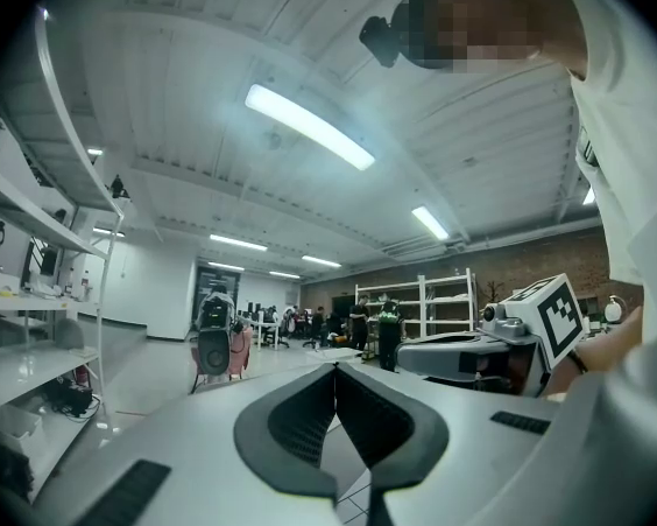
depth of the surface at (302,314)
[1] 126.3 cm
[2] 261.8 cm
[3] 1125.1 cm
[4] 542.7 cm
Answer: 4
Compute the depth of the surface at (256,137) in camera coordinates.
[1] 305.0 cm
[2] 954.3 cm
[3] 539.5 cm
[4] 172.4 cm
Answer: 4
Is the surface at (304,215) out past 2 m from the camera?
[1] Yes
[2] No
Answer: 1
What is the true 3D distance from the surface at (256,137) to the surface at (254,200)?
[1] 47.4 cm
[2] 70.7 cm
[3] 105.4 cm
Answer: 3
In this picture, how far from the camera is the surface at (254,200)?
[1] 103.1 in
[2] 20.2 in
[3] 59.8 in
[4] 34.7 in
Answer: 1
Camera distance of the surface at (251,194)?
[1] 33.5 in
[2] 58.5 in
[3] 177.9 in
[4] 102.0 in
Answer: 4
